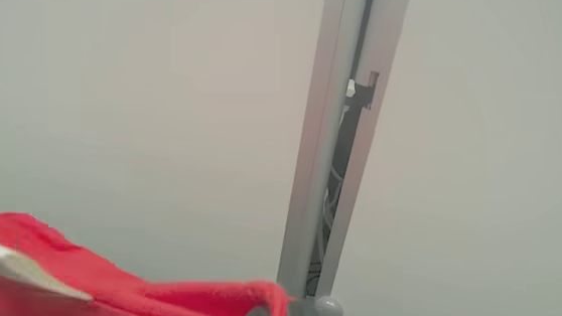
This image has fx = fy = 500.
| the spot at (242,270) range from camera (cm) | 60 |
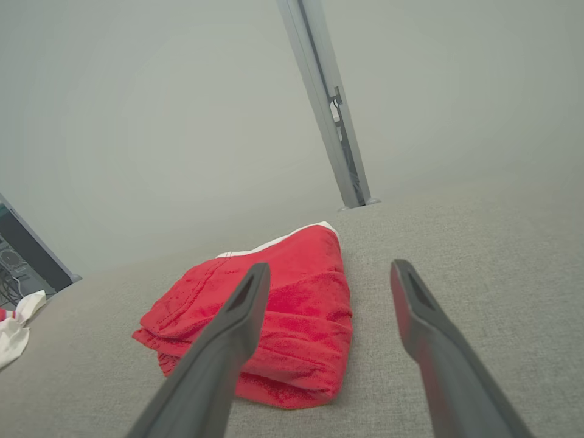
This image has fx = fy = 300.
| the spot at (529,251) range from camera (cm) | 22 |
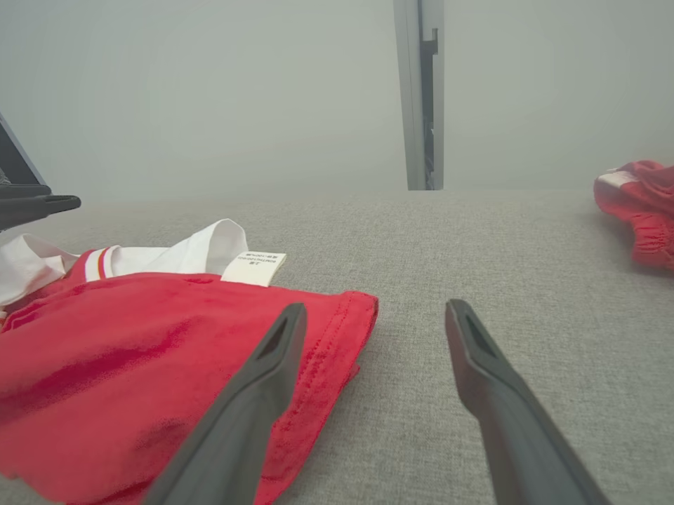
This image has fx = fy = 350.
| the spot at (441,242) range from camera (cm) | 27 |
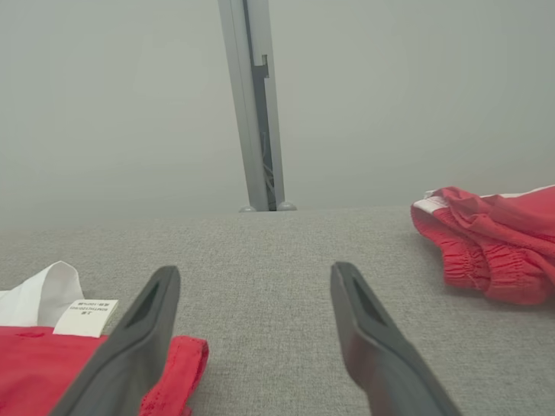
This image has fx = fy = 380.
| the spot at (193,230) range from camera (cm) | 39 |
